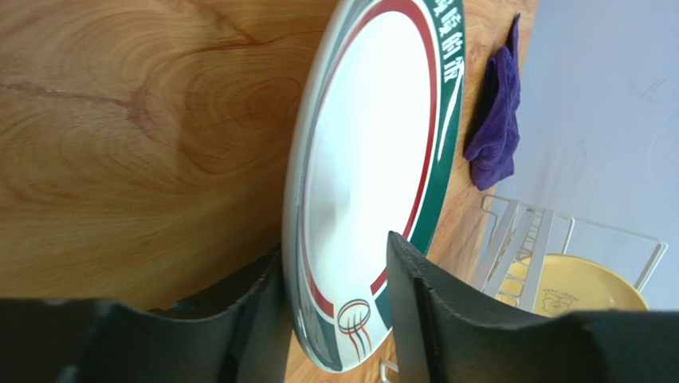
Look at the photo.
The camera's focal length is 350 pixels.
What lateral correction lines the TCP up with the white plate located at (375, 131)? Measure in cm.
1.5 right
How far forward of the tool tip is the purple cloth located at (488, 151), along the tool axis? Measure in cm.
19.2
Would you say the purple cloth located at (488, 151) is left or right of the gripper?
right
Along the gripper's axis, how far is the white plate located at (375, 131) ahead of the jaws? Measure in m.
0.047
